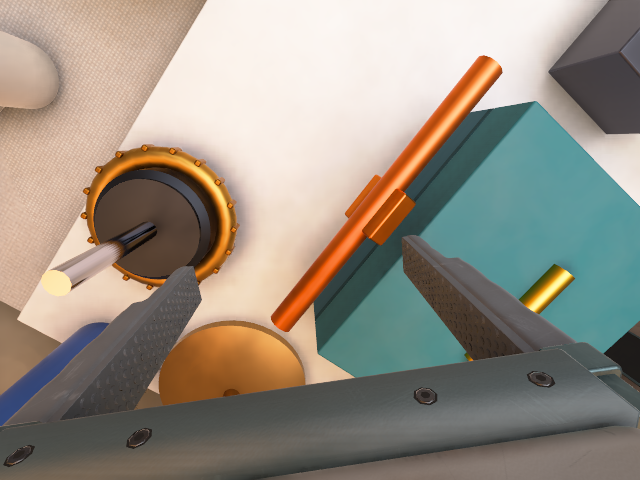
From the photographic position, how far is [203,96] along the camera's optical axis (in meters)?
0.324

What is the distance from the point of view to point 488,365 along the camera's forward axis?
0.073 m

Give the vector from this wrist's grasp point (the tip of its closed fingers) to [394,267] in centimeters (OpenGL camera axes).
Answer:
(6.8, -0.3, -4.0)

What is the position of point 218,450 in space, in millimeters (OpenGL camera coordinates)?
(-19, -39, -61)

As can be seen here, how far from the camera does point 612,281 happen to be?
0.260 metres

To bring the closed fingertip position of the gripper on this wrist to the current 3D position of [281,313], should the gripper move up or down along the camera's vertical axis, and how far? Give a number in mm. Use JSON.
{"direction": "down", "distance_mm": 39}

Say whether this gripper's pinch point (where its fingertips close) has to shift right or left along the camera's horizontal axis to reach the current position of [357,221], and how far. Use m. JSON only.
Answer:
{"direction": "right", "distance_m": 0.039}

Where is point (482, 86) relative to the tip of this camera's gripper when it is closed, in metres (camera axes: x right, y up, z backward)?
(0.119, 0.119, -0.009)

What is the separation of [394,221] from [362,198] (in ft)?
0.111

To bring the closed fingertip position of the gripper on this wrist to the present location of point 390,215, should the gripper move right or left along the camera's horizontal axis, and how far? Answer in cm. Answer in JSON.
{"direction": "right", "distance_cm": 6.1}

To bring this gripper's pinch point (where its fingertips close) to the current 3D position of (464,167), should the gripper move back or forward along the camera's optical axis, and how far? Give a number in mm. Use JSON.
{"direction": "forward", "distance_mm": 38}

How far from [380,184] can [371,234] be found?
37mm

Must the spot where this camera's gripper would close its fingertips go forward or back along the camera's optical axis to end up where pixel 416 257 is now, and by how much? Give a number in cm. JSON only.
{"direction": "back", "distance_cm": 3.0}

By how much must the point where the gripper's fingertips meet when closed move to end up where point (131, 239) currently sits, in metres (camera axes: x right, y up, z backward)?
(-0.132, 0.018, -0.045)

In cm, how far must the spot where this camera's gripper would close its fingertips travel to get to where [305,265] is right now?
17.4

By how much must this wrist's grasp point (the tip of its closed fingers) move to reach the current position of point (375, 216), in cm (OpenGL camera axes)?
(5.2, 3.5, -2.8)

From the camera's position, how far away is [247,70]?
0.320 meters

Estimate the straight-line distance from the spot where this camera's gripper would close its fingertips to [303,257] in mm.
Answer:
171

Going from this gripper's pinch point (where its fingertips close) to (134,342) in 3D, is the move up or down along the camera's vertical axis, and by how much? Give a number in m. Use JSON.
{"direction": "down", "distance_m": 0.022}

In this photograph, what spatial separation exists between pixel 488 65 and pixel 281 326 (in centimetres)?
23.2
